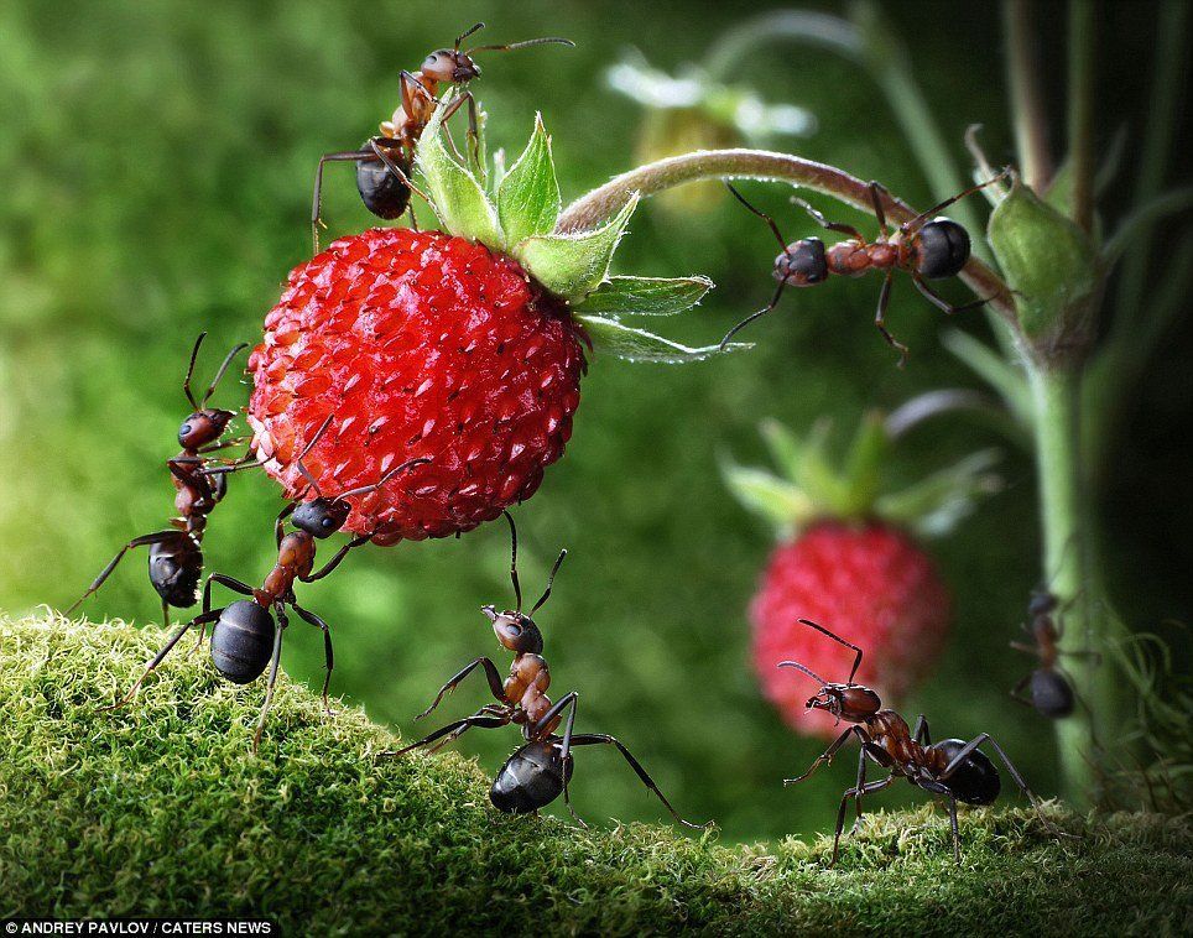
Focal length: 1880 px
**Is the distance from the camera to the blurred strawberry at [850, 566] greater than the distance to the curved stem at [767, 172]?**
yes

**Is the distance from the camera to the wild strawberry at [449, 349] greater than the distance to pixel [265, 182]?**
no

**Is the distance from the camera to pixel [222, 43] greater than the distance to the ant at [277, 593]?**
yes

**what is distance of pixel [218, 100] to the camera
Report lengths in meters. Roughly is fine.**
0.11 m

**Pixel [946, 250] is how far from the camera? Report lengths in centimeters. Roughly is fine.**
7 cm

